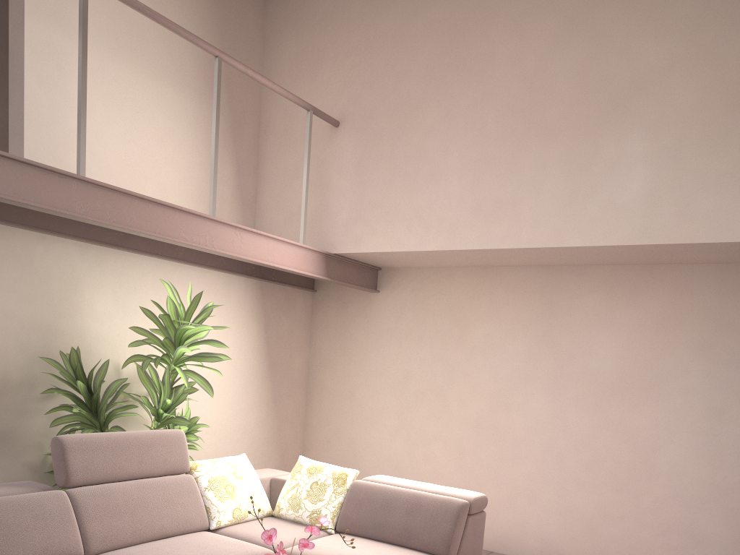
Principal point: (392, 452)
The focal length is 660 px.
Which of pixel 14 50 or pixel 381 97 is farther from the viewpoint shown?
pixel 381 97

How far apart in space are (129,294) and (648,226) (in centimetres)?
334

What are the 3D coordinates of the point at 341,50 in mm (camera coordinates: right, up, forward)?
(-378, 2992, 4881)

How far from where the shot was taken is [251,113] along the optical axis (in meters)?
5.25

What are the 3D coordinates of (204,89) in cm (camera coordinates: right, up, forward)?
(-138, 268, 484)

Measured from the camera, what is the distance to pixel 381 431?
5746 millimetres

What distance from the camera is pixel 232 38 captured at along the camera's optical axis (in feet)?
16.4

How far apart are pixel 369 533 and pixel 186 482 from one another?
110cm

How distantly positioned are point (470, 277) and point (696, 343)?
69.2 inches

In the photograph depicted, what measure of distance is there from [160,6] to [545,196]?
2.92 metres

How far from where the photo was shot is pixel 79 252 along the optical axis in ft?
13.4

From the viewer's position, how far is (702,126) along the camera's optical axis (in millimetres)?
3662

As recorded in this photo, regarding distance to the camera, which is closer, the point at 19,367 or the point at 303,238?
the point at 19,367

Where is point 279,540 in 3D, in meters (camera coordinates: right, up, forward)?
(-0.64, -0.50, 3.70)

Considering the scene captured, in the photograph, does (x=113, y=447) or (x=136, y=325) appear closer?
(x=113, y=447)

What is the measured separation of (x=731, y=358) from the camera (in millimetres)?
4273

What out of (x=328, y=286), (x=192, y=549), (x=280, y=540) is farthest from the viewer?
(x=328, y=286)

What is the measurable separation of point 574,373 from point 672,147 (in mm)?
1608

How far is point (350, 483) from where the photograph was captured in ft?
13.4

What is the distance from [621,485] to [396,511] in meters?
1.84

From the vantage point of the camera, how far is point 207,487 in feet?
12.7

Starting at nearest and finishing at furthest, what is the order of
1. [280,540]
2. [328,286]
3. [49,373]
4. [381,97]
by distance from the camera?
[280,540] → [49,373] → [381,97] → [328,286]

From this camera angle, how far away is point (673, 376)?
14.6 feet
